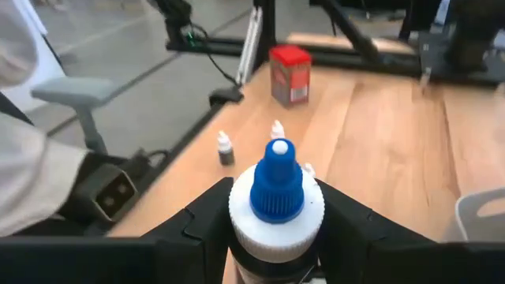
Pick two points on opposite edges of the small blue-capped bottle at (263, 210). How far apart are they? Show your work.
Real size ≈ 2.9 cm
Endpoints: (230, 210), (323, 210)
Apparent size = 323 - 230 = 93 px
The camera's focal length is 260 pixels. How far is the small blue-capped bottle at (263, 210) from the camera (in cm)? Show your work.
Depth = focal length × real size / apparent size = 260 × 2.9 / 93 = 8.1 cm
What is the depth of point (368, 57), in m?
0.476
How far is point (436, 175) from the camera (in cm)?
29.3
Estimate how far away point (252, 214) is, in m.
0.079
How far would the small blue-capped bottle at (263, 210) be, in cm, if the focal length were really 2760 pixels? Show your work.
Depth = focal length × real size / apparent size = 2760 × 2.9 / 93 = 86.1 cm
